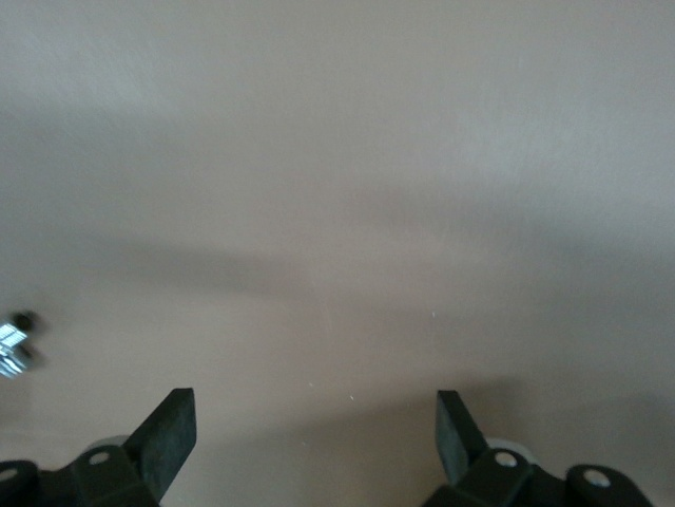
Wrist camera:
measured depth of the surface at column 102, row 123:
0.266 meters
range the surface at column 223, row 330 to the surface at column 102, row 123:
0.164 meters
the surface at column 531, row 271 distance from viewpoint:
0.312 meters
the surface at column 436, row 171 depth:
0.287 meters
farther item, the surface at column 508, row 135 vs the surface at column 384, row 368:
The surface at column 384, row 368
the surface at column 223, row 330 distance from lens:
0.311 meters
